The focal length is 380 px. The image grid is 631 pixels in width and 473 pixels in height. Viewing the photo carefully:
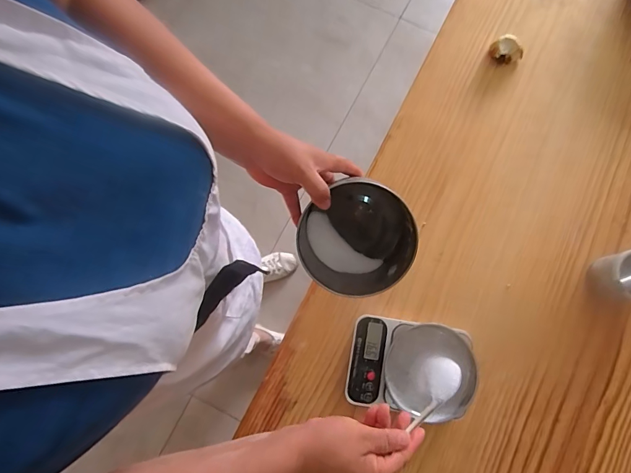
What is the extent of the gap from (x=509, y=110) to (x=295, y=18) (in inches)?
49.67

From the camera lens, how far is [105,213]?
0.243 meters

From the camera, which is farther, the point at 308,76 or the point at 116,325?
the point at 308,76

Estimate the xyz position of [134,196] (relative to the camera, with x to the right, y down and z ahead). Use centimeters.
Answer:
(-11.4, -2.5, 25.6)

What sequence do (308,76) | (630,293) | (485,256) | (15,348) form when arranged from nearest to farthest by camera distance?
(15,348) → (630,293) → (485,256) → (308,76)

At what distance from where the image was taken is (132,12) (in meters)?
0.357

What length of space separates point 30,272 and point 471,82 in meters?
0.670

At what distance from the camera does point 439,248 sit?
0.599 metres

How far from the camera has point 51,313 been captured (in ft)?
0.703

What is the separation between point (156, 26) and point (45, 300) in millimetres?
274

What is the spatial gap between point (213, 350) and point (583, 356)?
1.765ft

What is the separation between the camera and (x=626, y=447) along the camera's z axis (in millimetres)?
510

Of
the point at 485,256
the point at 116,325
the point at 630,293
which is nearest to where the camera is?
the point at 116,325

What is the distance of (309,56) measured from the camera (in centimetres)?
152.8

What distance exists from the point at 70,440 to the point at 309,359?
1.236ft

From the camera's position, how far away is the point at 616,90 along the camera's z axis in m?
0.599

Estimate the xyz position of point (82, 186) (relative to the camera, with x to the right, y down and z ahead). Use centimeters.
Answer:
(-13.1, -2.9, 23.3)

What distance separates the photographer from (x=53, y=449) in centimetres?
23.1

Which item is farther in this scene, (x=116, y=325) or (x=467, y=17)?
(x=467, y=17)

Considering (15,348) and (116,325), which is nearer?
(15,348)

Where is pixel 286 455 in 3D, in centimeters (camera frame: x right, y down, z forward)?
(-2.5, 20.0, 35.3)

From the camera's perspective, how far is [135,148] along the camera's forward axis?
254mm

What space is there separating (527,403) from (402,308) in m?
0.228
